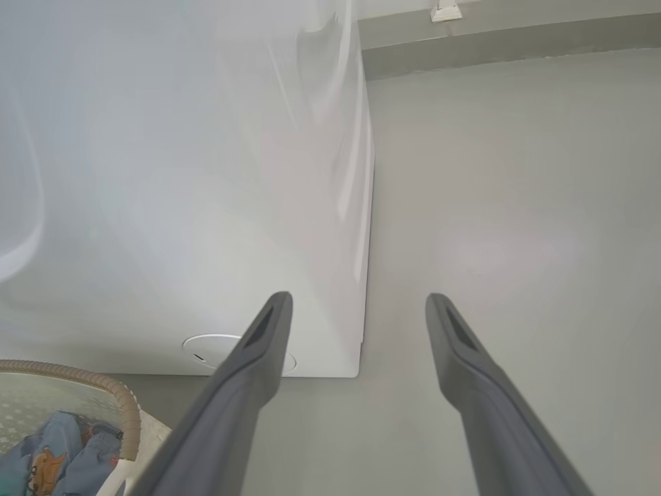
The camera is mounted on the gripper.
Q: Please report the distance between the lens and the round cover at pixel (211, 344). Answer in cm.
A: 32.3 cm
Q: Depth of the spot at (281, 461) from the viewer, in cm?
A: 36.2 cm
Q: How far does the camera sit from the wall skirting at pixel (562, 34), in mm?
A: 698 mm
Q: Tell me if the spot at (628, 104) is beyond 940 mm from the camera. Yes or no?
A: no
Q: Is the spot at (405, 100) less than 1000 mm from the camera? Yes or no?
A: yes
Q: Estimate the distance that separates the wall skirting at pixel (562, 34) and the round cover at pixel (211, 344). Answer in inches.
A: 36.4 in
